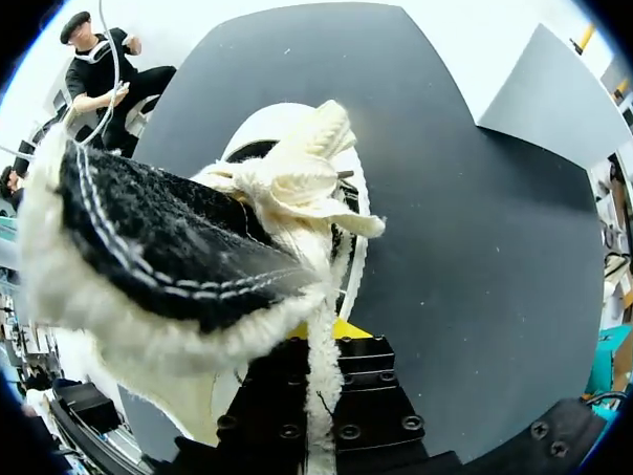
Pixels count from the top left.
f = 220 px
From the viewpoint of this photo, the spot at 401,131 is 163 mm away.
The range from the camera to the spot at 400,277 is 140 mm.
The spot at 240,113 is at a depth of 185 mm.
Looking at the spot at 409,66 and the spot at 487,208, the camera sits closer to the spot at 487,208.
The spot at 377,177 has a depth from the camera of 156 mm.
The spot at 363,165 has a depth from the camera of 159 mm.
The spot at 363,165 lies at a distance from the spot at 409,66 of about 160 mm.
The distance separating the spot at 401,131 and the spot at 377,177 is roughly 53 mm.
